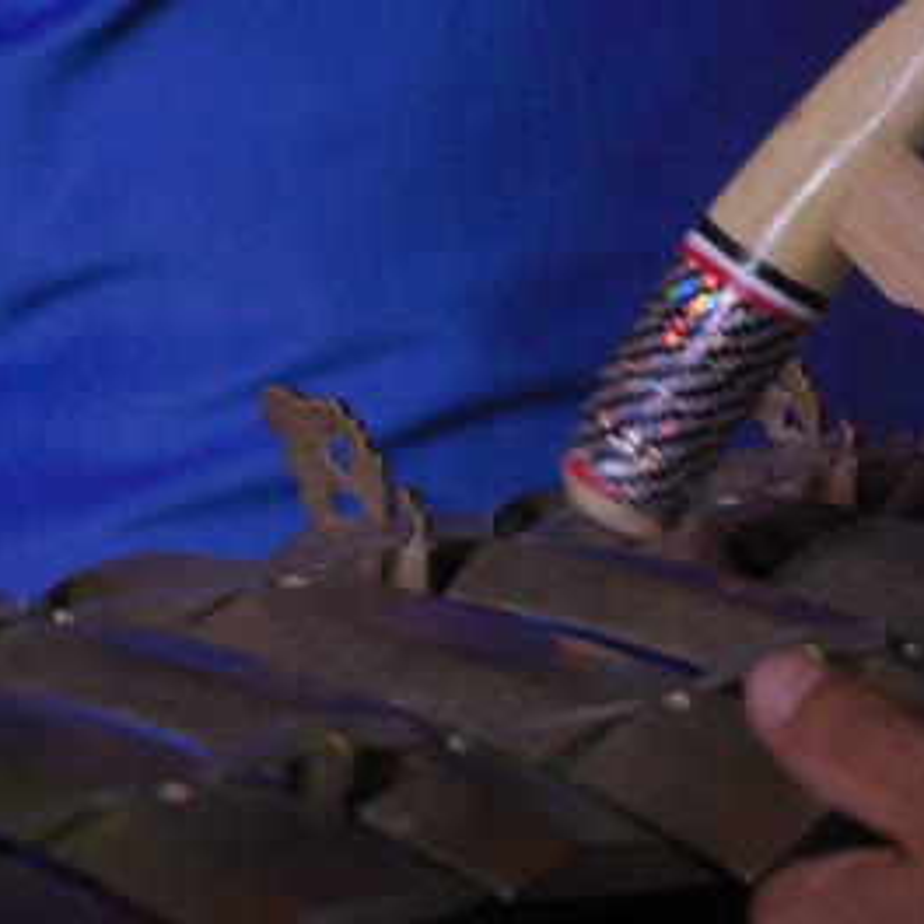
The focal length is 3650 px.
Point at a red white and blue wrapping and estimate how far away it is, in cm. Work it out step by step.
Position in the image: (687, 376)
Edges: (607, 498), (764, 264)
Apparent span = √((764 − 607)² + (498 − 264)²) = 282 px
True span ≈ 7.1 cm
Depth = focal length × true span / apparent span = 3650 × 7.1 / 282 = 91.9 cm
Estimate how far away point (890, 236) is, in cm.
91.7
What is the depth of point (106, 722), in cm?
84.5
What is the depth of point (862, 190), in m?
0.92
